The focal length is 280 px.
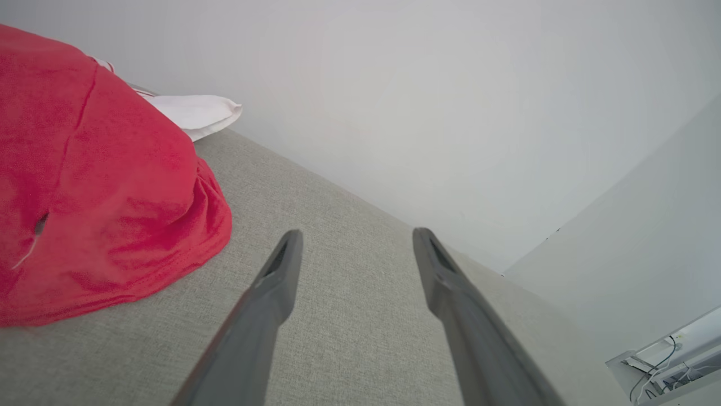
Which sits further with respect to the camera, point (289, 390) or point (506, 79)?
point (506, 79)

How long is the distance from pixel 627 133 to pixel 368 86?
0.59 meters

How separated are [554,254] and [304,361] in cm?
83.9

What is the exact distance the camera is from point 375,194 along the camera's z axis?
2.125 feet

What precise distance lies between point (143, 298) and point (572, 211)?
866 millimetres

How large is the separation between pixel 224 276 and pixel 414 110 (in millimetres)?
457

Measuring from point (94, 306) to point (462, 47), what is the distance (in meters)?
0.58

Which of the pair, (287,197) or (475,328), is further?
(287,197)

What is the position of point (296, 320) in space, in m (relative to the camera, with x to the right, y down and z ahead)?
(-0.050, 0.101, 0.222)

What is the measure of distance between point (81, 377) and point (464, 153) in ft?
2.06

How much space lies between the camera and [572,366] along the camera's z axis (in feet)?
1.28

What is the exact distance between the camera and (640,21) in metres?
0.48

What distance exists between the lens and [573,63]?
1.685 feet

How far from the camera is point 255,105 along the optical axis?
531mm

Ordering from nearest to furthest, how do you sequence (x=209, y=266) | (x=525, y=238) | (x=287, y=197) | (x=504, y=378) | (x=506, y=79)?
(x=504, y=378) < (x=209, y=266) < (x=287, y=197) < (x=506, y=79) < (x=525, y=238)

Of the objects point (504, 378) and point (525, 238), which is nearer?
point (504, 378)

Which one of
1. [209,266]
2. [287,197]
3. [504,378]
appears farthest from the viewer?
[287,197]

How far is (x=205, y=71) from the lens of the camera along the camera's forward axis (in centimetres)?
49.6

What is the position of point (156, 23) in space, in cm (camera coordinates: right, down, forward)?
(-34.1, -29.0, 45.0)

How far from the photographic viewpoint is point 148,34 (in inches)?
18.04

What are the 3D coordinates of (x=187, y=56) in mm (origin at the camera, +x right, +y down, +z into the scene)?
(-303, -246, 480)

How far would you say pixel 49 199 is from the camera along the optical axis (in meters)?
0.17

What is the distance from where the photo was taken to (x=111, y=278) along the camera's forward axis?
0.547 ft
